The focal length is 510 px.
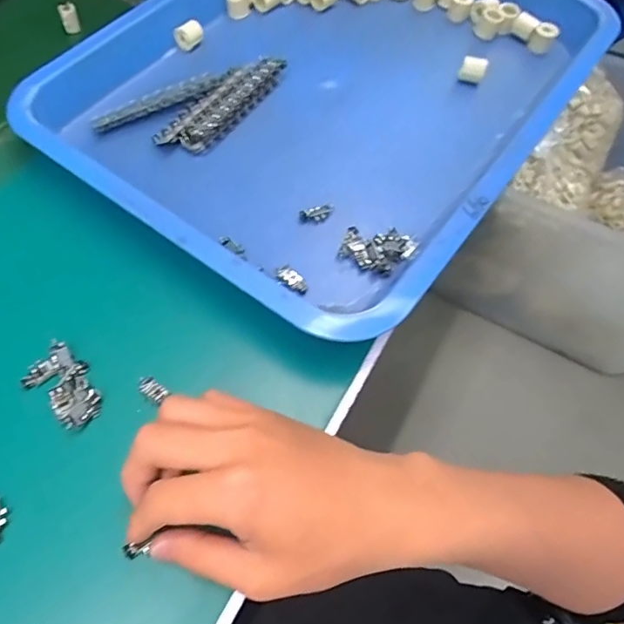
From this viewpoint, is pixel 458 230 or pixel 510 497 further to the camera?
pixel 458 230

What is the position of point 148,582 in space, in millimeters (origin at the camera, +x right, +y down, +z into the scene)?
(-104, 171, 314)

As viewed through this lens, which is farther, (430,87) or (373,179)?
(430,87)

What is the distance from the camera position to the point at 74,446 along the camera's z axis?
33.5cm

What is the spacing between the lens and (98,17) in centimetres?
49.8

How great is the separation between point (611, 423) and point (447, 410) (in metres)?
0.329

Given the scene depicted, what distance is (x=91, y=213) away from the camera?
373 mm

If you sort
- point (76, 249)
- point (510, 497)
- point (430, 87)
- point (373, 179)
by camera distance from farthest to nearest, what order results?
point (430, 87)
point (373, 179)
point (76, 249)
point (510, 497)

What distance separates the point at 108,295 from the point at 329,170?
0.642ft

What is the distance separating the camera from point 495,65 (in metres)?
0.484

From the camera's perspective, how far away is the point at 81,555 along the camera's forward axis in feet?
1.020

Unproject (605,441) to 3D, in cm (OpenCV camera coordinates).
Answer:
(59.0, 26.3, 109.5)

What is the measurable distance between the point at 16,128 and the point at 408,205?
0.297 m

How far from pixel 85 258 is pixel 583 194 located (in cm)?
94.1

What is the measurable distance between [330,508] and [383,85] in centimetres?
37.0

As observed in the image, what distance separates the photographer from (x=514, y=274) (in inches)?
42.69

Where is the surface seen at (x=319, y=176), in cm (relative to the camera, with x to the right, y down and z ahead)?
(0.5, -10.6, 40.3)

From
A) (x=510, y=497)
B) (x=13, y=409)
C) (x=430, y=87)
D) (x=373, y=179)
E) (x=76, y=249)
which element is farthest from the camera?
(x=430, y=87)

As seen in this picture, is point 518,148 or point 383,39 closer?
point 518,148

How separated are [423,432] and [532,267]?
0.402 meters

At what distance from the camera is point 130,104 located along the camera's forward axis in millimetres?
414

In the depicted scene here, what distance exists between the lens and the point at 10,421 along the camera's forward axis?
1.044 ft

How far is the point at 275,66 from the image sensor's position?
0.436 meters
